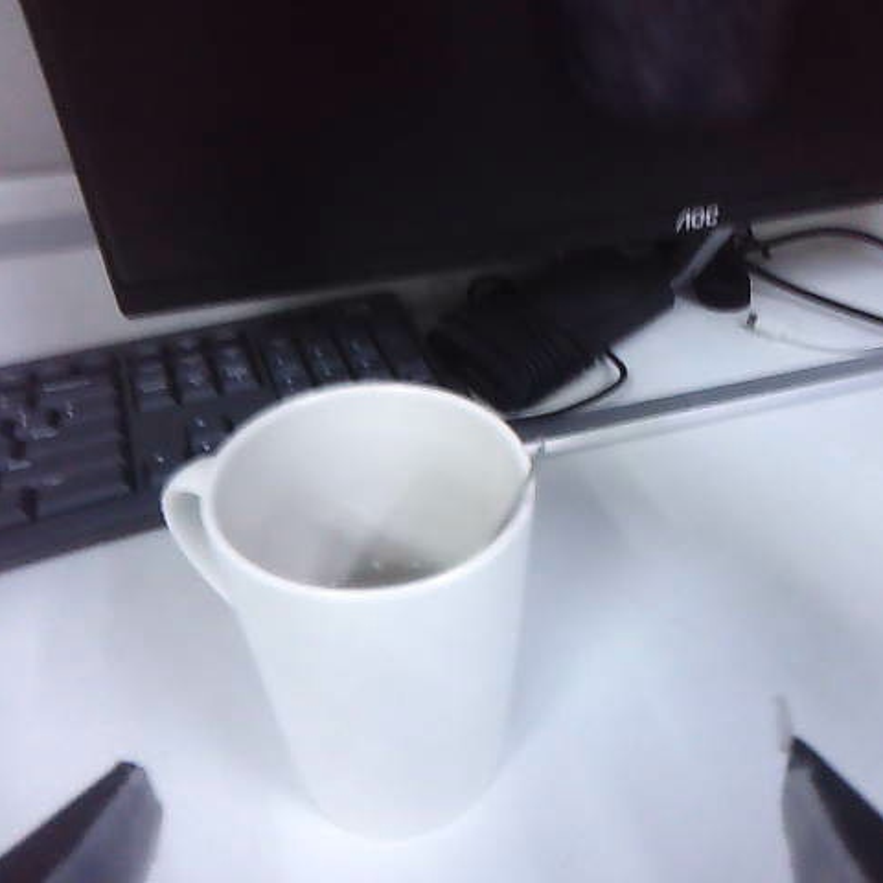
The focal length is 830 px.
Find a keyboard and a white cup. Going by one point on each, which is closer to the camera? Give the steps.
Keyboard: pixel (61, 446), depth ≈ 37.3 cm
White cup: pixel (361, 534), depth ≈ 27.1 cm
Comparison: 27.1 < 37.3
Closer: white cup
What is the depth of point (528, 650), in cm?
32.6
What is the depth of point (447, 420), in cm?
24.7
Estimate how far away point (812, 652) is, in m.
0.331
